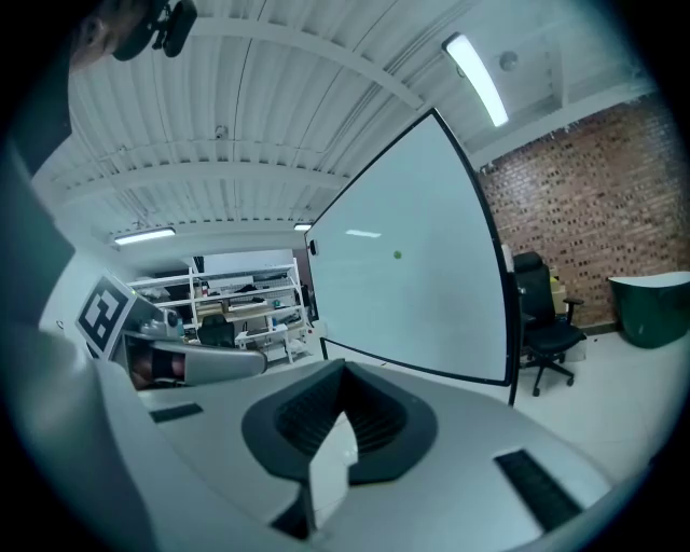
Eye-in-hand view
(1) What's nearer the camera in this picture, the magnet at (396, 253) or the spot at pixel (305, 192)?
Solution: I'd say the magnet at (396, 253).
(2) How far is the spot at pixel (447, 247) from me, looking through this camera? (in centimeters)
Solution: 43.4 cm, roughly.
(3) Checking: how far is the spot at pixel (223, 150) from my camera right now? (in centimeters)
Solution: Maybe 132.5 cm.
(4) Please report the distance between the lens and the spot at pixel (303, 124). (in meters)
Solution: Roughly 1.342 m.
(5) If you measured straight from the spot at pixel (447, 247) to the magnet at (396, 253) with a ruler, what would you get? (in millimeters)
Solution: Just about 198 mm.
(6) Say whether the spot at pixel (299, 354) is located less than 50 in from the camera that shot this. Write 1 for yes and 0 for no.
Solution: 0
